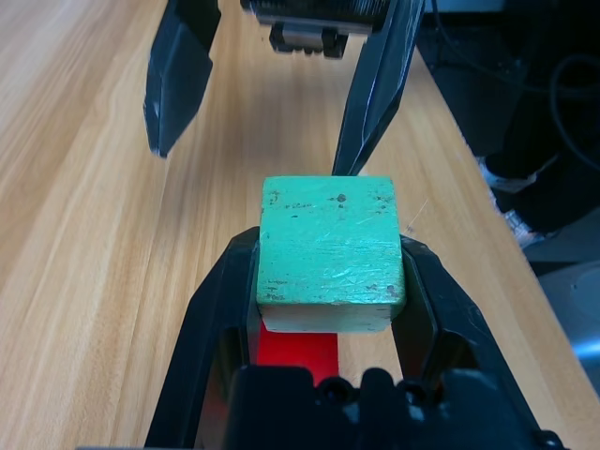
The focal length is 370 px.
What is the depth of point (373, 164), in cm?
29.5
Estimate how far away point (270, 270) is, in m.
0.107
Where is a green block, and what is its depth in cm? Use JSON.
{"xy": [332, 276], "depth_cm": 10.5}
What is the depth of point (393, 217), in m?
0.114
